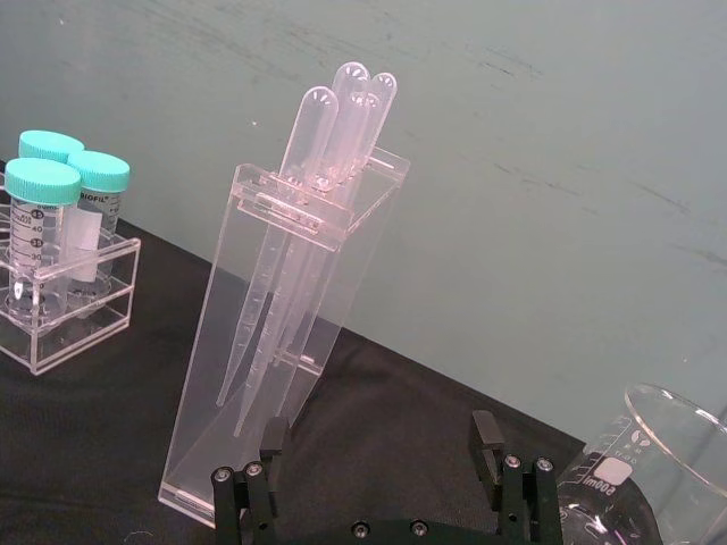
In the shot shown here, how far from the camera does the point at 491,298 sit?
30.42 inches

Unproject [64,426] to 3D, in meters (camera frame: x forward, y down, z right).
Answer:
(0.255, 0.088, -0.171)

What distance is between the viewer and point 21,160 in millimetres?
243

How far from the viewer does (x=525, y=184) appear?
2.239ft

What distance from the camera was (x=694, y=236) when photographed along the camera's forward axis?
0.639 meters

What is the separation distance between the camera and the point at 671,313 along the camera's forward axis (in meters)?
0.689

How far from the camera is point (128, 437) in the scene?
0.264 m

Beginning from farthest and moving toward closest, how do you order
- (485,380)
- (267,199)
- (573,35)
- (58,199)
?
(485,380) → (573,35) → (58,199) → (267,199)

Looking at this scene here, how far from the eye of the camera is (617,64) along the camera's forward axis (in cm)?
59.6

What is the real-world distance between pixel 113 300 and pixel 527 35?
1.995 ft

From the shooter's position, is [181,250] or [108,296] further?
[181,250]

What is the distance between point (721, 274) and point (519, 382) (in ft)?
1.161

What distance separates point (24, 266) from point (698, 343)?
85.2cm

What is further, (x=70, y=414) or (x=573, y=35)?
(x=573, y=35)

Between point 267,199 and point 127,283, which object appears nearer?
point 267,199

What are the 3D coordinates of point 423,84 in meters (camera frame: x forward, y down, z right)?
(0.672, -0.285, 0.092)

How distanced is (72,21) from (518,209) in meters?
0.838

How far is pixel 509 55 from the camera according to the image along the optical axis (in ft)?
2.047

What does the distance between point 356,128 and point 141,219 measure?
852 mm

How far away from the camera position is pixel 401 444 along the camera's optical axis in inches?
13.33

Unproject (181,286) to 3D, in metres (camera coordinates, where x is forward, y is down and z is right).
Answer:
(0.410, 0.012, -0.166)

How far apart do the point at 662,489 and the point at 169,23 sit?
0.883 metres

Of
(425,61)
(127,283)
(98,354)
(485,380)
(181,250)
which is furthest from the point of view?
(485,380)
